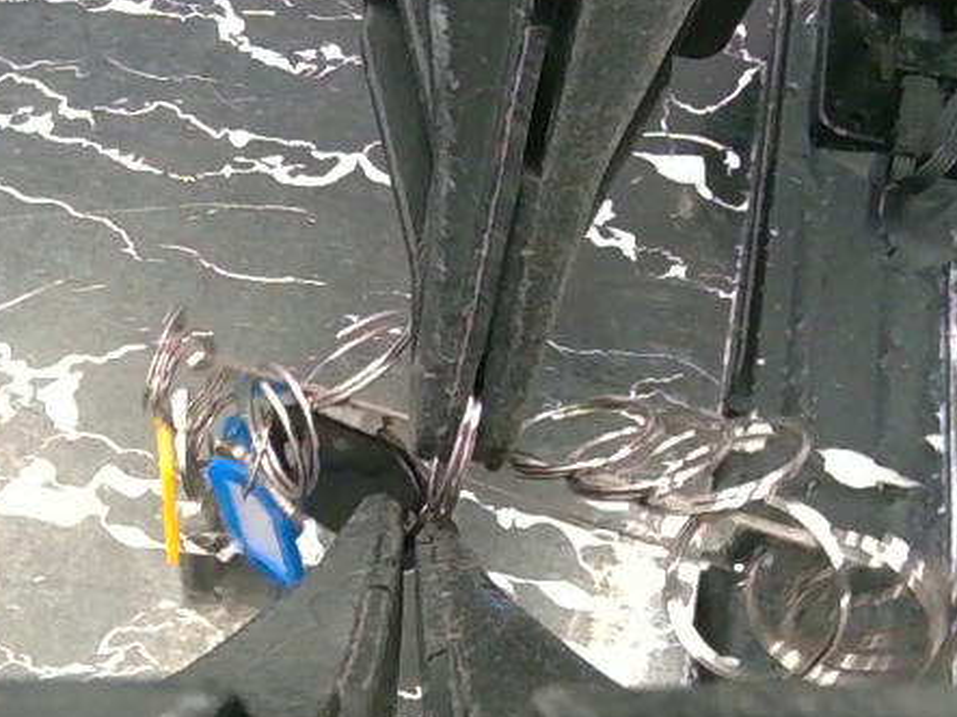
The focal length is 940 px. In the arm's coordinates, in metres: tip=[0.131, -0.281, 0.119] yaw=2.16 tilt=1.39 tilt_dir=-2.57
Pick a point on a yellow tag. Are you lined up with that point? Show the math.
Yellow tag: at (173, 560)
Going straight down, the gripper lands at: (406, 519)
Error right in the picture ~ -0.056 m
Error up in the picture ~ 0.029 m (as if seen from straight overhead; perspective puts the point's pixel below the landing spot)
Picture right, in the arm's axes = (cos(yaw), sin(yaw)) = (cos(2.16), sin(2.16)) = (-0.556, 0.831)
Picture up, in the arm's axes = (-sin(yaw), cos(yaw)) = (-0.831, -0.556)
Move = error right * picture right + error up * picture up = -0.056 * (-0.556, 0.831) + 0.029 * (-0.831, -0.556) = (0.007, -0.063) m
Target = tip + move = (0.131, -0.281) + (0.007, -0.063) = (0.138, -0.344) m
Distance to move = sqrt(0.007**2 + (-0.063)**2) = 0.063 m
Lined up (within 0.02 m)? 0.063 >= 0.02, so no
